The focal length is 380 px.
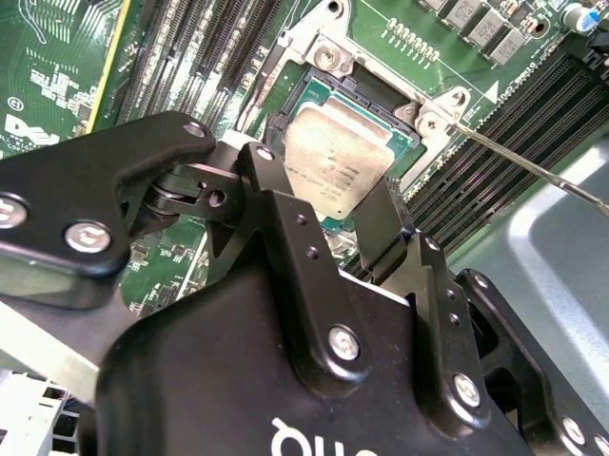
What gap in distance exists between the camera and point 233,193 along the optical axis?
11.4 centimetres

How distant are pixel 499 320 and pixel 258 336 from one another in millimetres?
80

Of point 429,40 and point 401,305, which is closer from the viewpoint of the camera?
point 401,305

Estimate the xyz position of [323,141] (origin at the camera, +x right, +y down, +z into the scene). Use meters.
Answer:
(0.008, -0.032, 0.143)

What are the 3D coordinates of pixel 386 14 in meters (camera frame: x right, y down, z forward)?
(0.028, -0.069, 0.122)

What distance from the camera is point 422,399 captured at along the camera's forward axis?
73mm

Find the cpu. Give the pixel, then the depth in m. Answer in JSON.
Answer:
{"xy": [338, 161], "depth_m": 0.149}

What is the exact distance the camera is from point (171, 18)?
0.120m

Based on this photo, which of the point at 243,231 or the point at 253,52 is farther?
the point at 253,52

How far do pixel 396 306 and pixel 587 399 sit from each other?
0.281ft

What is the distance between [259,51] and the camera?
0.128 meters

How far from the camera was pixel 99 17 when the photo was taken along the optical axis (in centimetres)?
12.1

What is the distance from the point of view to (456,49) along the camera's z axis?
130 mm

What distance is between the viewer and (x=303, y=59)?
12.9 centimetres

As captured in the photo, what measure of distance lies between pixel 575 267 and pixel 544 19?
0.092m

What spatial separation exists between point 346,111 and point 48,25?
10.4 centimetres

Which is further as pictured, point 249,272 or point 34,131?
point 34,131

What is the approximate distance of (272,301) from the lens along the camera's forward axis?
0.076 m
